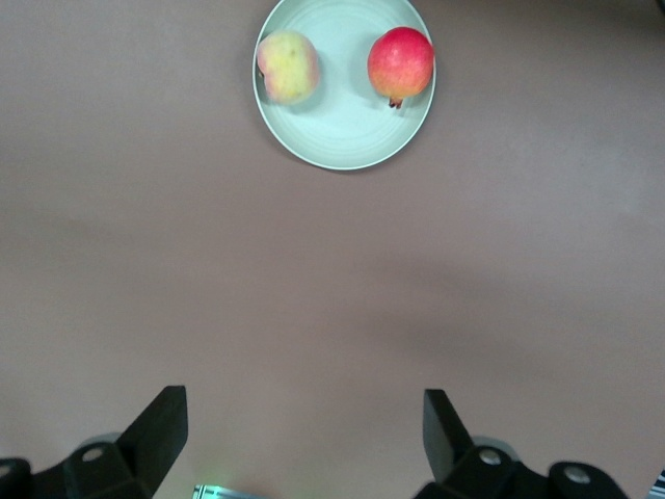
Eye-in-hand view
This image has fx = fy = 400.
(1) How far is point (293, 426) from where the picture was taken (inches)?
Solution: 25.3 in.
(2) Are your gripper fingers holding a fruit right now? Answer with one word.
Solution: No
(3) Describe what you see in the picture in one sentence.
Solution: A pale green plate holding a peach-like fruit and a red pomegranate sits on a plain greyish-brown surface, with two black gripper fingers at the bottom of the view.
(4) What depth would a depth sensor at the camera report for point (566, 321) (inches)?
Solution: 24.1 in.
(5) Can you tell how far the green plate at (346, 136) is from the camera (inches)?
Solution: 21.0 in.
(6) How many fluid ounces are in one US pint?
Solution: 16 fluid ounces
(7) please estimate depth for point (248, 296)
[inches]
Solution: 23.1 in.
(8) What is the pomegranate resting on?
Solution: The pomegranate is resting on a pale green plate.
